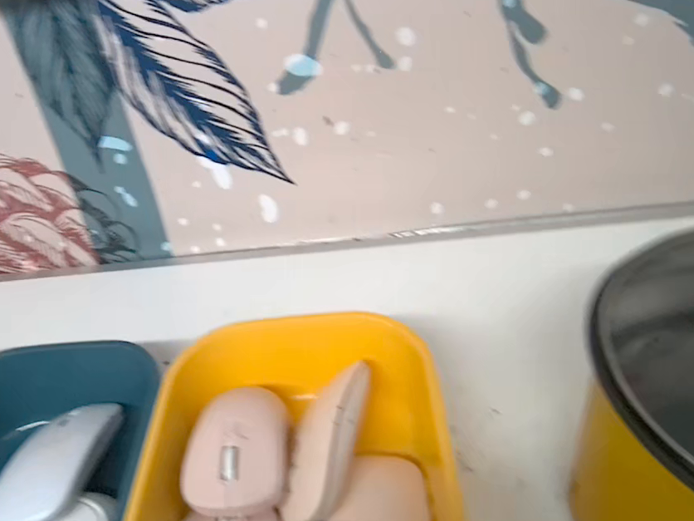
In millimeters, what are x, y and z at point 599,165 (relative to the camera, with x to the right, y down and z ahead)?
(223, -77, 546)

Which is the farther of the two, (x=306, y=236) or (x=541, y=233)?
(x=306, y=236)

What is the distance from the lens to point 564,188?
21.95 inches

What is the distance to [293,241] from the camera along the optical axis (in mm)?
582

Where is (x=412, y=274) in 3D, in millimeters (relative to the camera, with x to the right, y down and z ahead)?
(54, 13, 496)

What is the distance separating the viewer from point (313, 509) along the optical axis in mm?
289

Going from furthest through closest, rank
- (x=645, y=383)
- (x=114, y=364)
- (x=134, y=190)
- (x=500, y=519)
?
(x=134, y=190)
(x=114, y=364)
(x=500, y=519)
(x=645, y=383)

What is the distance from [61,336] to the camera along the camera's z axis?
0.476 m

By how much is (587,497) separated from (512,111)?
1.065ft

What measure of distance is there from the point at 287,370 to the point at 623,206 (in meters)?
0.368

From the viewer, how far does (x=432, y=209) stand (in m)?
0.568

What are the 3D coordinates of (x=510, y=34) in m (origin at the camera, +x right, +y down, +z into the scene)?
(0.127, -0.168, 0.485)

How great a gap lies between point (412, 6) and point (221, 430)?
345mm

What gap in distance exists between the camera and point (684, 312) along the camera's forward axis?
258 millimetres

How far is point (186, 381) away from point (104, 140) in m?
0.288

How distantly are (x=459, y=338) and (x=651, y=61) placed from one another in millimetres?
266

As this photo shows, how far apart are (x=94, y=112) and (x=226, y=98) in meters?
0.128

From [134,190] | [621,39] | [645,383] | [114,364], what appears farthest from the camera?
[134,190]

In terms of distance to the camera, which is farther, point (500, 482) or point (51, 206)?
point (51, 206)

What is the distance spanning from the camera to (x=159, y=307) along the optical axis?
49.3 centimetres

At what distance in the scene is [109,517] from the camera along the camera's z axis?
306 millimetres

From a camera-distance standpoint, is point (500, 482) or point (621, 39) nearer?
point (500, 482)

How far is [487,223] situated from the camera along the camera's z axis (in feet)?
1.887
